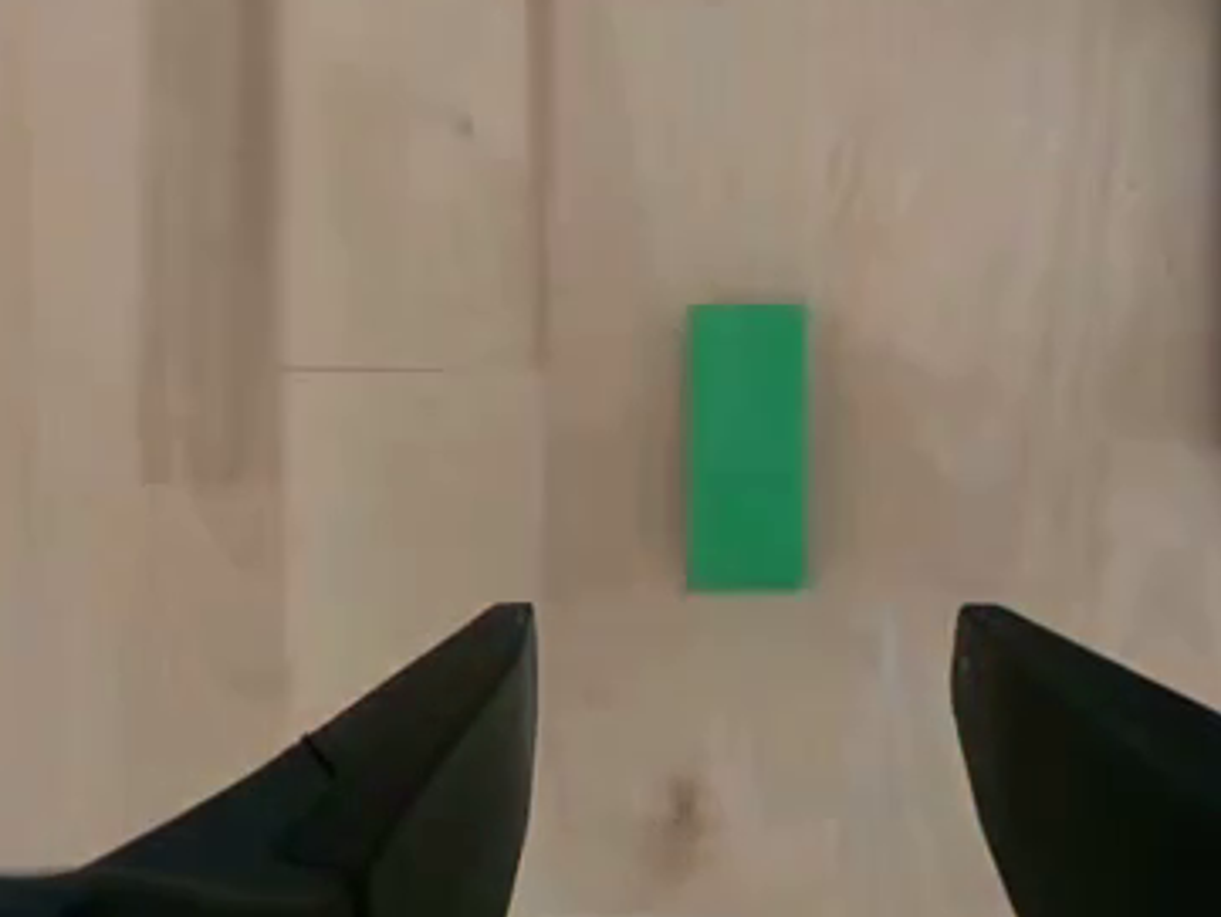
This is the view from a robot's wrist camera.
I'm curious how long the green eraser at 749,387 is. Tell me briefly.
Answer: The estimated length of the green eraser at 749,387 is 4.8 cm.
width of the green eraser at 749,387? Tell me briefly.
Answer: A gripper closing on the green eraser at 749,387 needs an opening of about 2.0 cm.
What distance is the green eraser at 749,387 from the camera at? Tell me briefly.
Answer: The distance from the camera to the green eraser at 749,387 is 18.3 cm.
